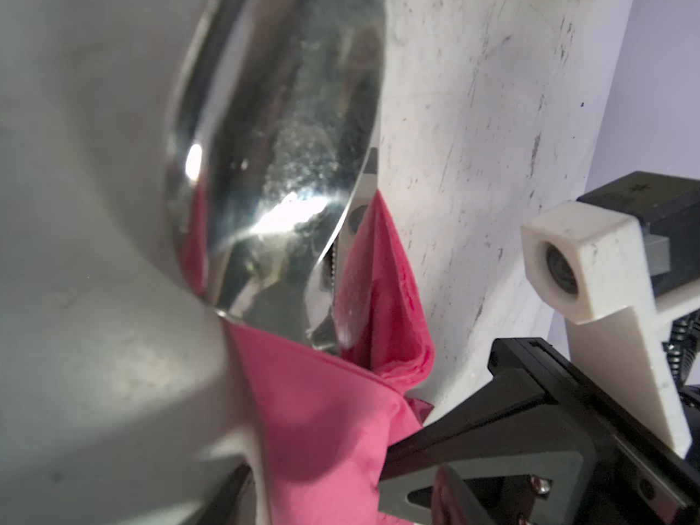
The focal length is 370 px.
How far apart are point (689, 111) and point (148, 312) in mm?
685

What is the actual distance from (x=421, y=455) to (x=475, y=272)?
0.341 ft

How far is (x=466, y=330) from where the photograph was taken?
0.729 ft

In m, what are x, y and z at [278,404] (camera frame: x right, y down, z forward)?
(-0.017, 0.032, 0.089)

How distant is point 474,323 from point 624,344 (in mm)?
107

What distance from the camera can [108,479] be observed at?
0.065m

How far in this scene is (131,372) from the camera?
0.212 ft

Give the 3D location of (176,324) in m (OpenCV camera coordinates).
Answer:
(-0.033, 0.011, 0.070)

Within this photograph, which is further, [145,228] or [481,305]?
[481,305]

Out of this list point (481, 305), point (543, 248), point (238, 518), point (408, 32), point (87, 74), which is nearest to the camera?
point (87, 74)

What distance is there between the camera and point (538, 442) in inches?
5.21

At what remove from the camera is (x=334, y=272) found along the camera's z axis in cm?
9.2

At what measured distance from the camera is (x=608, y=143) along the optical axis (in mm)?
558

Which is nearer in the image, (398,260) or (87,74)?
(87,74)

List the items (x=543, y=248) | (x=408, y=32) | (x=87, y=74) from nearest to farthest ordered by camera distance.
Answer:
(x=87, y=74)
(x=408, y=32)
(x=543, y=248)

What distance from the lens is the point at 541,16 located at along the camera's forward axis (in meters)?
0.198

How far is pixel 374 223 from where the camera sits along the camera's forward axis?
0.104 meters

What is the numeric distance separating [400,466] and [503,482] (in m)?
0.051

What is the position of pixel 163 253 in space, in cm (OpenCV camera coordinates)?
(-3.3, -0.1, 6.5)

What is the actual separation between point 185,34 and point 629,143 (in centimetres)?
66.2

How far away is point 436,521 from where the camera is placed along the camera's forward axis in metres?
0.089

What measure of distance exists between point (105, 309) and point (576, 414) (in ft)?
0.513

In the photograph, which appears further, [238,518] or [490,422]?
[490,422]
